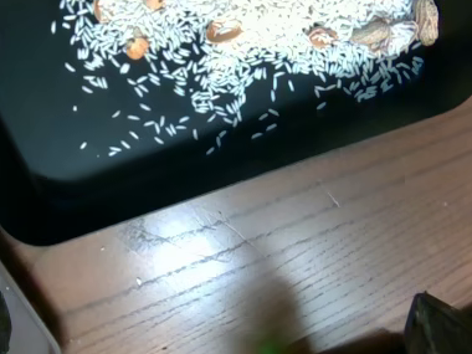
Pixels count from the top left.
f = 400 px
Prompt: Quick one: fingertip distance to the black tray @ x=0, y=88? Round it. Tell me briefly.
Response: 21 cm away.

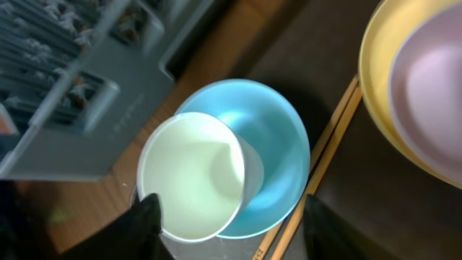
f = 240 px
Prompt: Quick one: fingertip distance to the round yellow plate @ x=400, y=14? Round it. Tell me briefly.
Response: 21 cm away.

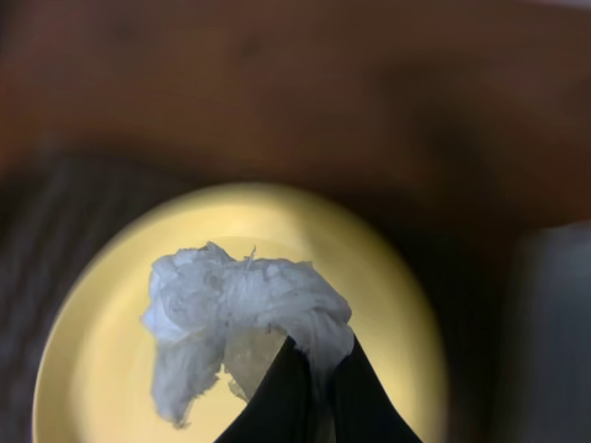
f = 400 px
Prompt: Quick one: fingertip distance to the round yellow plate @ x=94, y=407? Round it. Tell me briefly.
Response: 17 cm away.

